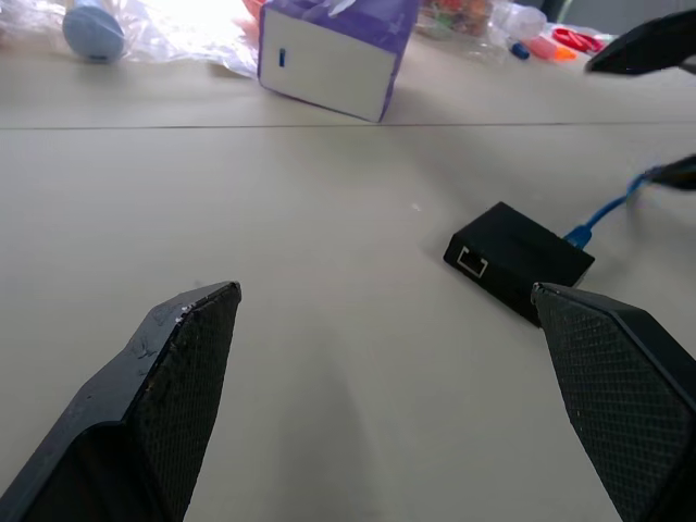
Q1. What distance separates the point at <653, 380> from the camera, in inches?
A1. 2.4 in

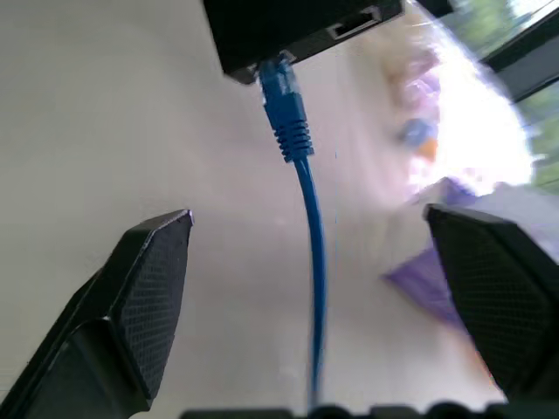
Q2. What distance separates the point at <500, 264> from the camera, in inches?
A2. 2.8 in

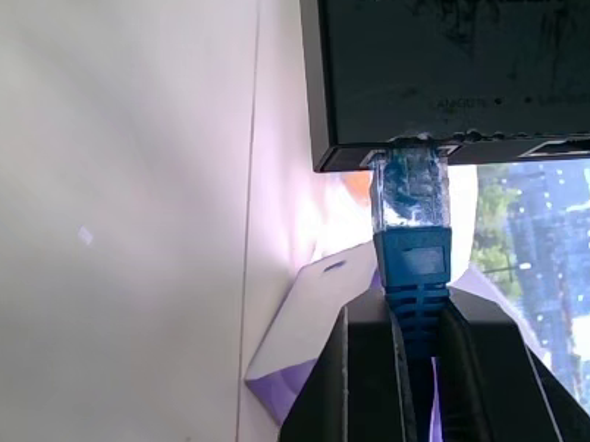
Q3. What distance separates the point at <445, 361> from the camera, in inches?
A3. 3.2 in

